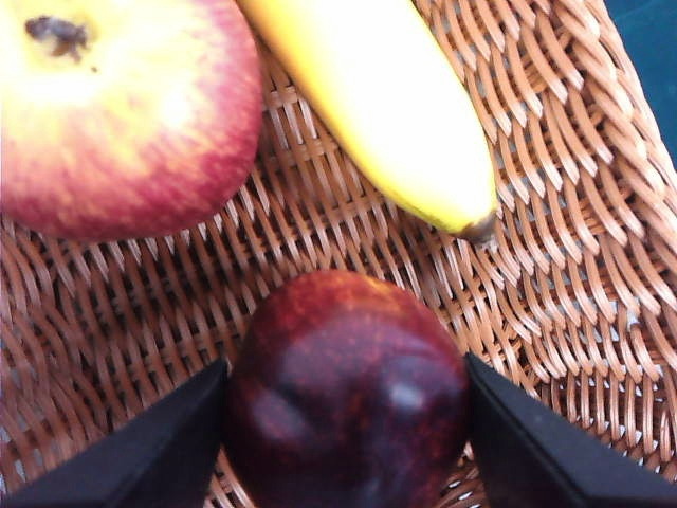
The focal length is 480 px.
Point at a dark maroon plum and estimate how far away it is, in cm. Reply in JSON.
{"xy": [345, 391], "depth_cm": 9.3}
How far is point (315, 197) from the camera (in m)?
0.16
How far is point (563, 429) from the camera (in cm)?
8.5
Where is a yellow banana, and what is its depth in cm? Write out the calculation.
Position in the image: (381, 116)
Endpoints: (337, 139), (446, 60)
Size in the image = sqrt((446 - 337)**2 + (139 - 60)**2) = 135 px
Physical size ~ 3.6 cm
Depth = focal length * physical size / size in the image = 480 * 3.6 / 135 = 12.8 cm
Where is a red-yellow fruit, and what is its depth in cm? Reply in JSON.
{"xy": [116, 105], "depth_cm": 8.8}
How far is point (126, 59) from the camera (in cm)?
8.8
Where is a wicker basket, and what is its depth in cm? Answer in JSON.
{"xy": [571, 264], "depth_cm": 14.0}
